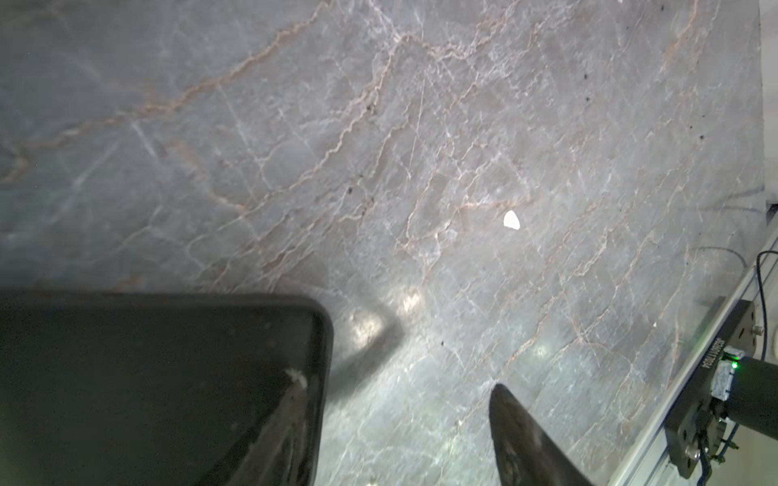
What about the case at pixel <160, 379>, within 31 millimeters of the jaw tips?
No.
